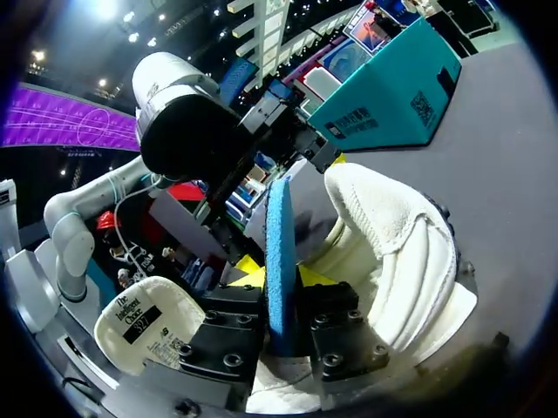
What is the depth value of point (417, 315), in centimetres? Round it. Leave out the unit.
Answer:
5
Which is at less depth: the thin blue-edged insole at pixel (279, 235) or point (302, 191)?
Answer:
thin blue-edged insole at pixel (279, 235)
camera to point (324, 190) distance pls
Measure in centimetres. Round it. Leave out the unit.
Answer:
44
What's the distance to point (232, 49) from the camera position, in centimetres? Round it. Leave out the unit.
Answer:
503
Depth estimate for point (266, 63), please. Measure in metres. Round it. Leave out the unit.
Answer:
6.45
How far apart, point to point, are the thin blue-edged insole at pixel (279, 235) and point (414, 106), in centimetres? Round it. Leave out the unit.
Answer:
25
